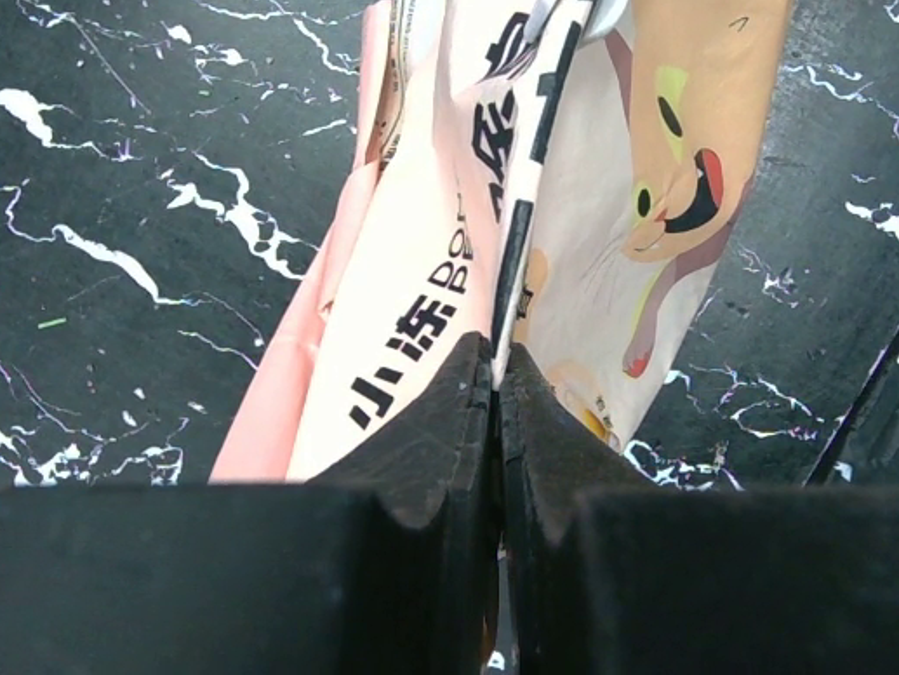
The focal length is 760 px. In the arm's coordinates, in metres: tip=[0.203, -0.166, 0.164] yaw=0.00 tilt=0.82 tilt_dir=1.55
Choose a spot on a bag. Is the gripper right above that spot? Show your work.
Bag: at (572, 40)
Spot straight below the gripper: (494, 286)
Error right in the image ≈ 0.014 m
Error up in the image ≈ 0.057 m
Image right, in the arm's axes = (cos(yaw), sin(yaw)) = (cos(0.00), sin(0.00)) = (1.000, 0.000)
Image up, in the arm's axes = (-sin(yaw), cos(yaw)) = (0.000, 1.000)
Move = error right × image right + error up × image up = 0.014 × (1.000, 0.000) + 0.057 × (0.000, 1.000) = (0.014, 0.057) m
Goal = tip + move = (0.203, -0.166) + (0.014, 0.057) = (0.217, -0.109) m
Distance to move = √(0.014² + 0.057²) = 0.059 m
Lined up (within 0.02 m)? 0.059 ≥ 0.02, so no
